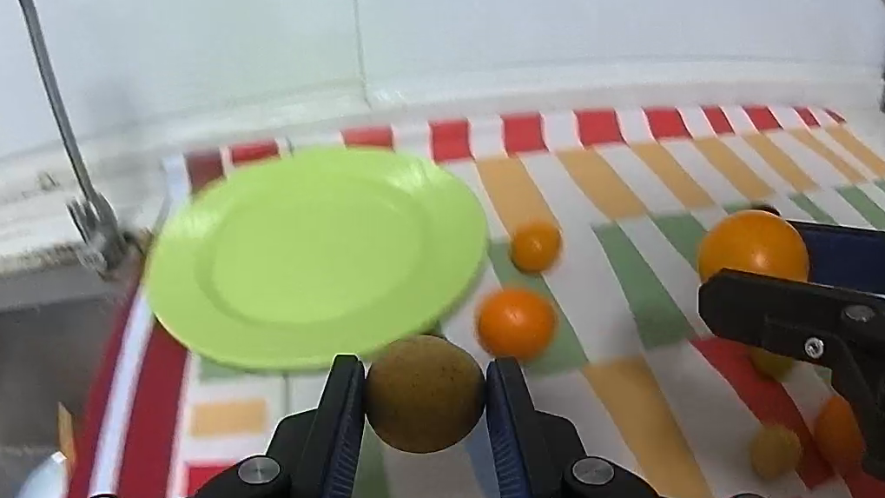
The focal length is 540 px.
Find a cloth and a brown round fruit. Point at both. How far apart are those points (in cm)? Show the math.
Cloth: pixel (649, 202), depth ≈ 37.2 cm
Brown round fruit: pixel (425, 394), depth ≈ 10.7 cm
Gap in the image plane ≈ 17.6 cm
Depth gap = 37.2 - 10.7 = 26.5 cm
Distance = sqrt(gap in the image plane^2 + depth gap^2) = sqrt(17.6^2 + 26.5^2) = 31.8 cm
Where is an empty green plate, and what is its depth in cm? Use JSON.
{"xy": [316, 259], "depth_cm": 33.0}
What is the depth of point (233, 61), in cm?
39.2
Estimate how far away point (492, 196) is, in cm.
38.8
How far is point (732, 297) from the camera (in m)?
0.123
